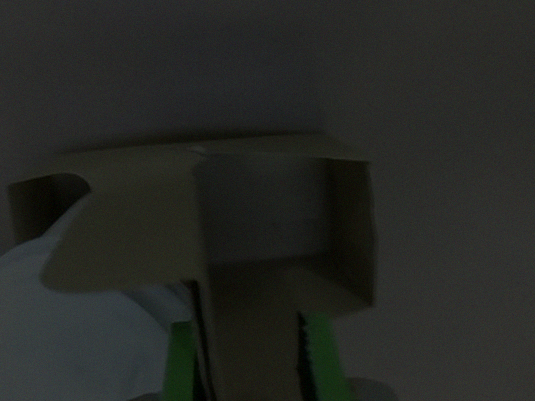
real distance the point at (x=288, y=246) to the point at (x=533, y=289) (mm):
214
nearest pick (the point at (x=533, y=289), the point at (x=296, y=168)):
point at (x=296, y=168)
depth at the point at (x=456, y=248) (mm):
378
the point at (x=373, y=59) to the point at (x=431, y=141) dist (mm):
69
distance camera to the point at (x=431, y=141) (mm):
355
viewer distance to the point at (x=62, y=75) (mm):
306
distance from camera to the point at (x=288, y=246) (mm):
356
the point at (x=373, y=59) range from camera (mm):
335
